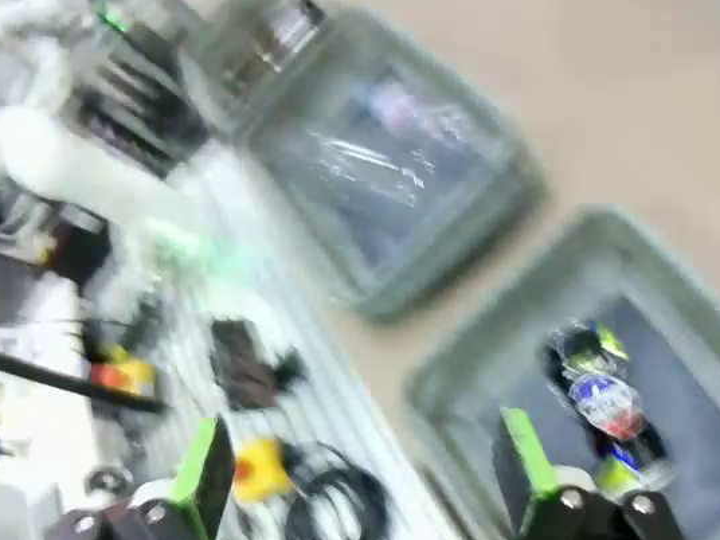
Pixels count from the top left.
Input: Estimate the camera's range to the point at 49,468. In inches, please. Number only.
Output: 30.9
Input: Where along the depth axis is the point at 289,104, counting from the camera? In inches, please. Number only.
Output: 21.7
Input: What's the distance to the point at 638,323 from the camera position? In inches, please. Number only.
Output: 13.7
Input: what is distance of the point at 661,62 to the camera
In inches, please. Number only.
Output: 15.9
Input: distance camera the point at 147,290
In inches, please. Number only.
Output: 34.7
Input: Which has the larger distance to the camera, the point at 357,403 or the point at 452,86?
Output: point at 357,403
